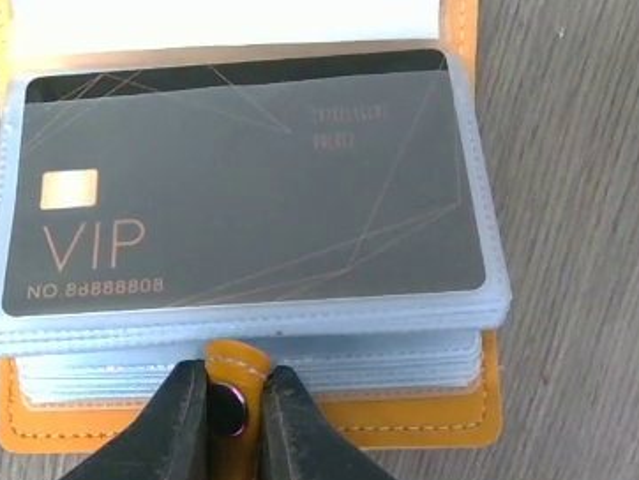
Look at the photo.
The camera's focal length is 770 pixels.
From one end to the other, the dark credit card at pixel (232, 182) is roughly 8.4 cm.
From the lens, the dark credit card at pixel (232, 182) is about 14.3 cm away.
